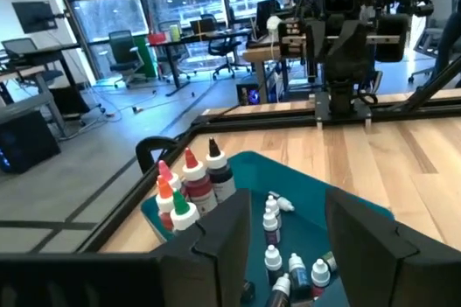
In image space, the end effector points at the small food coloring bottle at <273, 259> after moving down.
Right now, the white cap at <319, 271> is 190 mm from the gripper tips.
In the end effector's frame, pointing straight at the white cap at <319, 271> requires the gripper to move down.
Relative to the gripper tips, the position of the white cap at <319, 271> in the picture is lower.
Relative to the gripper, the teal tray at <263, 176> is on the left.
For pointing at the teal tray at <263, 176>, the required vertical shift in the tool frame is down.
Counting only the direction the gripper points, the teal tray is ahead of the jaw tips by 308 mm.
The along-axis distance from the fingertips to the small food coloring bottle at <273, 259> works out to 140 mm.
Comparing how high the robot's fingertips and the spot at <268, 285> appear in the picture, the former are higher.
